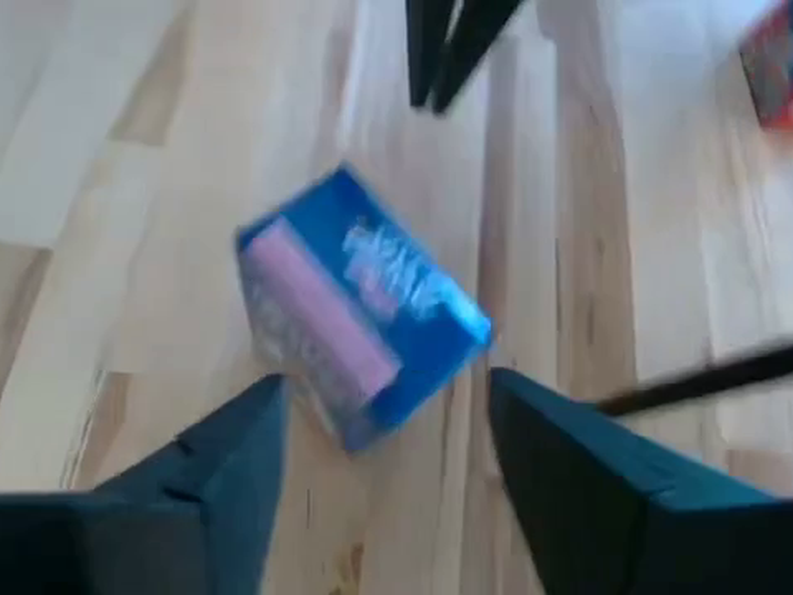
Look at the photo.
Question: Is the box at (370,328) positioned less than 2cm from the arm's fingertips?
Answer: No.

